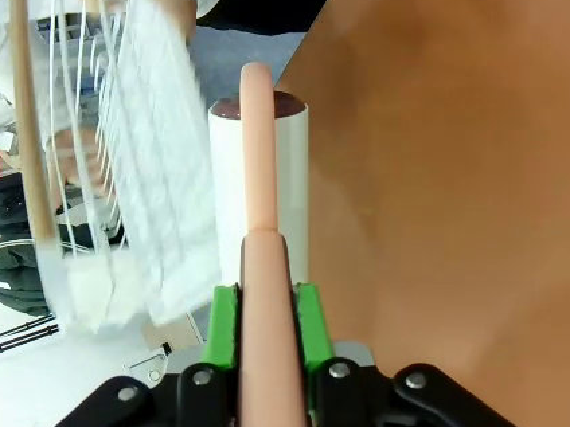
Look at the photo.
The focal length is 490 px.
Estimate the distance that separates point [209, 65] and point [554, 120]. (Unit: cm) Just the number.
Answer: 271.9
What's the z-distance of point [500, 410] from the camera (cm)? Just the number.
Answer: 47.8
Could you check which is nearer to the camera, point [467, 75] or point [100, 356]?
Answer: point [467, 75]
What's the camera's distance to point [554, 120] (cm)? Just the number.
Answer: 35.2
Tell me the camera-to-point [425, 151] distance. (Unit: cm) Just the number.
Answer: 48.0
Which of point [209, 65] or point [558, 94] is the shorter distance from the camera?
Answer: point [558, 94]
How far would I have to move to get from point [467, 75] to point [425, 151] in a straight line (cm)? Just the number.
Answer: 9.5
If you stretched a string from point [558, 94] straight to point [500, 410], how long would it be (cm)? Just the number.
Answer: 34.4
